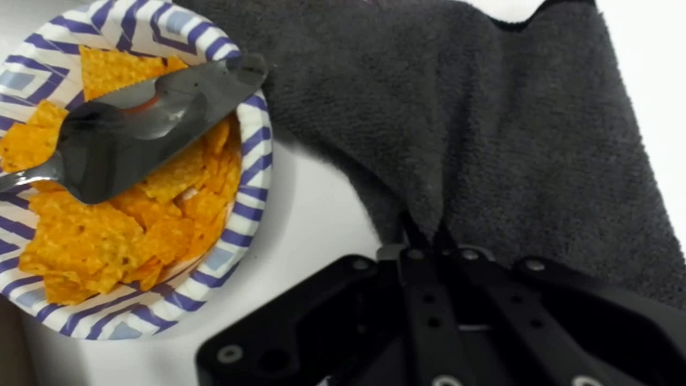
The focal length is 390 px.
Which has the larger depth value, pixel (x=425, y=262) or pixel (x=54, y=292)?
pixel (x=54, y=292)
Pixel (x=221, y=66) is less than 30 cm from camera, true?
yes
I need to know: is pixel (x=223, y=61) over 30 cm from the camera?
no
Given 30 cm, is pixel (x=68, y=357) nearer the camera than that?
yes
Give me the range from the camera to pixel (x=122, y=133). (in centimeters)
16.9 cm
